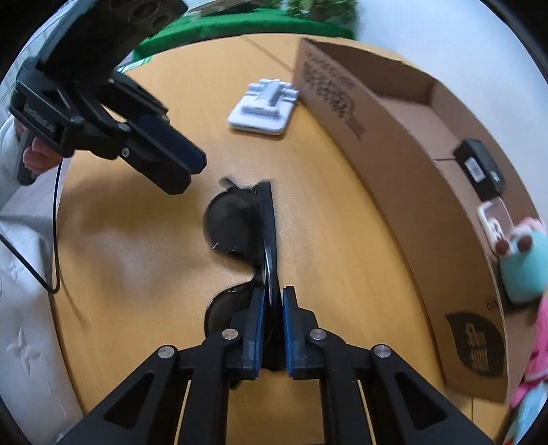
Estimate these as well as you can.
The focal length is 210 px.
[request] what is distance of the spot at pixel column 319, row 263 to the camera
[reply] 16.6 centimeters
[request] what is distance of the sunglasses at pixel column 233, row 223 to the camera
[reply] 15.0 centimeters
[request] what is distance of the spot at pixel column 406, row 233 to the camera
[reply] 15.7 centimeters
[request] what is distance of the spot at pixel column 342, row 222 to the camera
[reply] 18.1 centimeters
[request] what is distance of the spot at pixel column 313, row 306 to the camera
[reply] 15.3 centimeters
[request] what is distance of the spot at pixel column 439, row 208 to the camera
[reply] 11.2 centimeters
